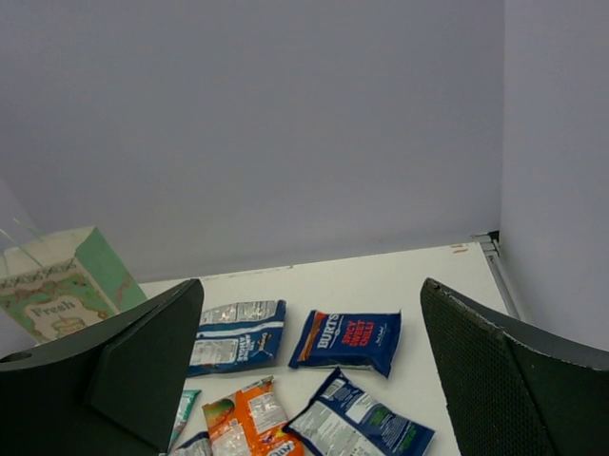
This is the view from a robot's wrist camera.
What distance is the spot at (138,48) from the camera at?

73.9 cm

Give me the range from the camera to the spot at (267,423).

58.4 cm

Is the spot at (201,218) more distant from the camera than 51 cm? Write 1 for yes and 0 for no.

1

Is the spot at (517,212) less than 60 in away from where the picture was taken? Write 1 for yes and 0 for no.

1

